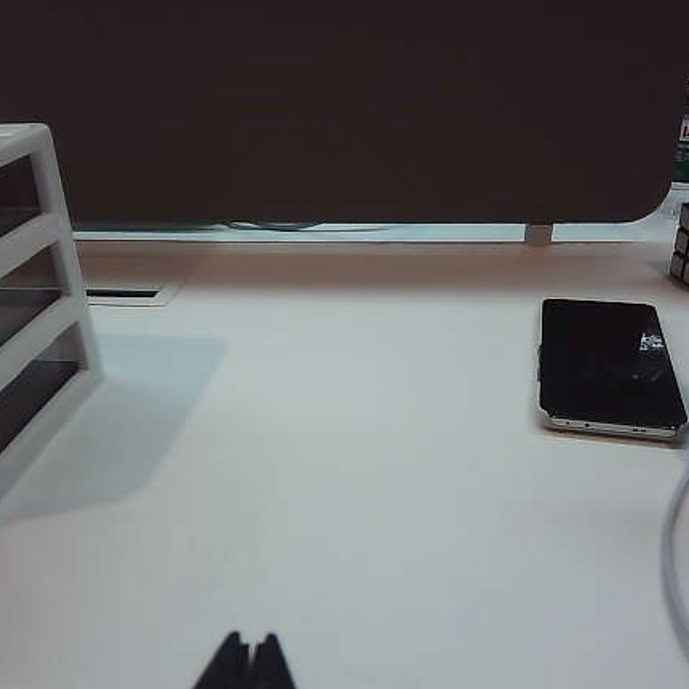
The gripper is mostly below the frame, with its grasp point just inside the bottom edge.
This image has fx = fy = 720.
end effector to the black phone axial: 0.329 m
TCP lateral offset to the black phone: right: 0.179 m
